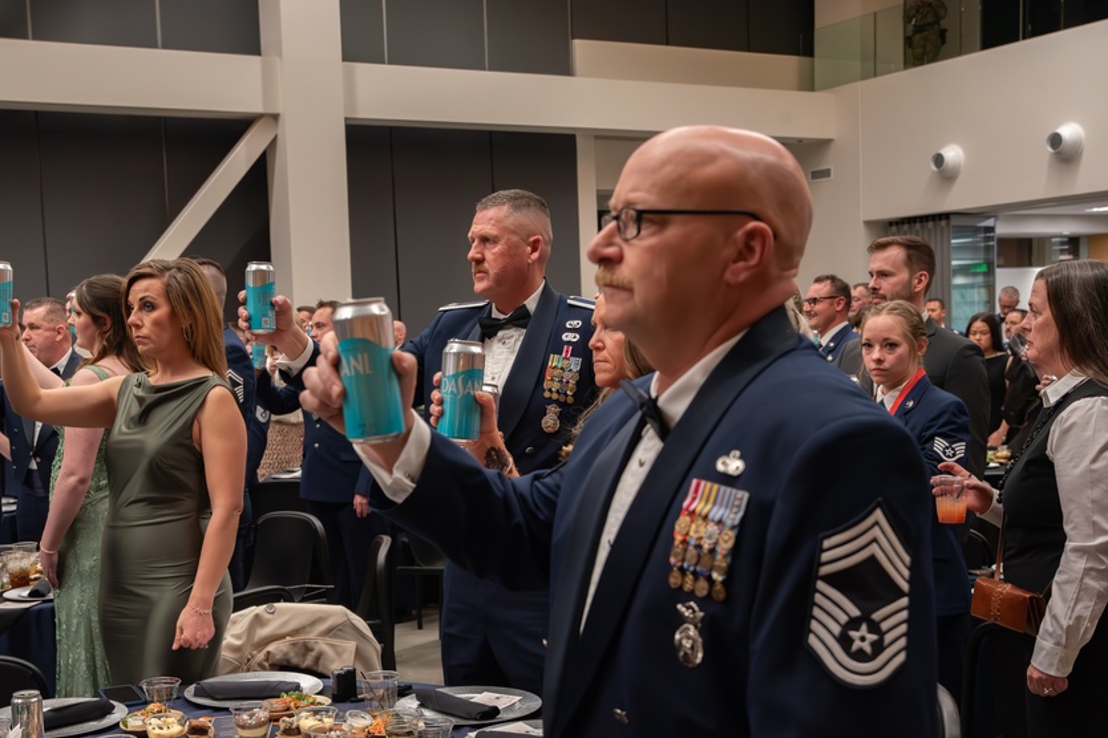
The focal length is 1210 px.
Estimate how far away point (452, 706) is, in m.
2.561
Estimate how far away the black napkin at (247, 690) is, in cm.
281.1
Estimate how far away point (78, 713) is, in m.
2.601
